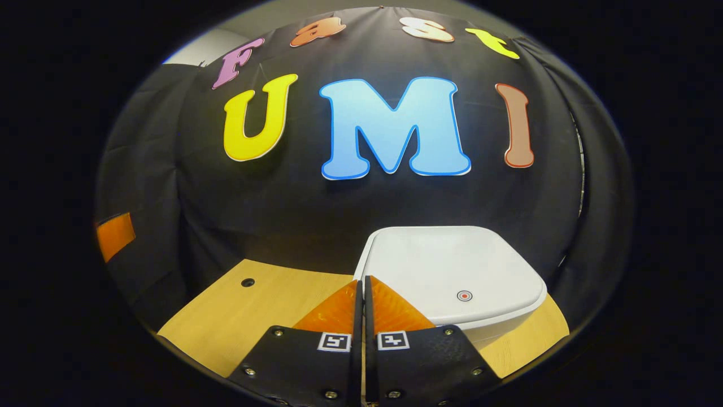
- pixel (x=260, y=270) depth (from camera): 60 cm
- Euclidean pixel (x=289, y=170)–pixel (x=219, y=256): 58 cm
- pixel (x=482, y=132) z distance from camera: 37 cm
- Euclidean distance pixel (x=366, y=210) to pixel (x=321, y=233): 17 cm
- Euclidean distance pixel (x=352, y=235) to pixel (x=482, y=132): 50 cm
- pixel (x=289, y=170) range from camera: 47 cm
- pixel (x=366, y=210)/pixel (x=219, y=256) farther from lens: Pixel (x=219, y=256)
